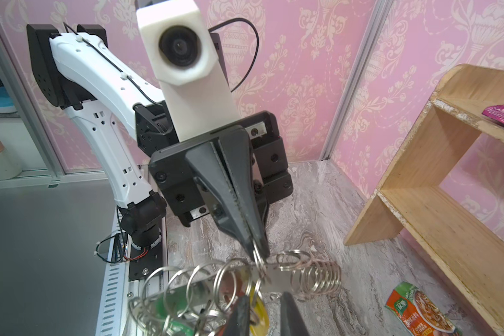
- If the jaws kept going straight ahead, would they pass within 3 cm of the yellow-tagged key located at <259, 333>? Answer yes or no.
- No.
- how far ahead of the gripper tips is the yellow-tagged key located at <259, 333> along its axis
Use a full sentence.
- In the gripper's forward direction, the gap from the tips to the yellow-tagged key located at <259, 333> measures 0.014 m.
